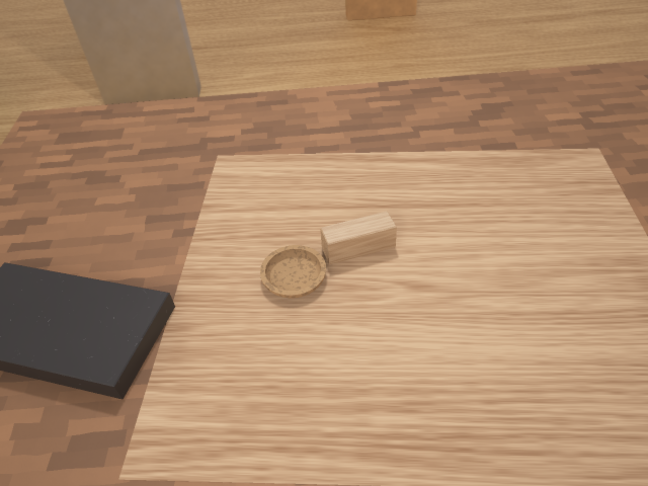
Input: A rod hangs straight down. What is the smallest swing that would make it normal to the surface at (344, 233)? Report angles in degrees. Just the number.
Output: 1
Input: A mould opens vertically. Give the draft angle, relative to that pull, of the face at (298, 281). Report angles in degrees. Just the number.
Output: 90
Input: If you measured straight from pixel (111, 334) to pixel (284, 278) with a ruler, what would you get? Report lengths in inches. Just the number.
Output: 5
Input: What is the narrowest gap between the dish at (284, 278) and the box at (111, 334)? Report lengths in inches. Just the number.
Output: 3
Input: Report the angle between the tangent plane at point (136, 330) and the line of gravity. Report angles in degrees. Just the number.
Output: 90
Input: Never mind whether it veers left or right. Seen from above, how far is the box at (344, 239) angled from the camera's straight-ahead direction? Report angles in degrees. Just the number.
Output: 76
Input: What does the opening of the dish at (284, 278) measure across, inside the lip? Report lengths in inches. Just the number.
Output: 2
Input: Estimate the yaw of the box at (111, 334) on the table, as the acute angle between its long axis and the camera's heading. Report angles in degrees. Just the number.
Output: 72
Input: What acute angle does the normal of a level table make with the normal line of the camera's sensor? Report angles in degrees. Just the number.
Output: 44
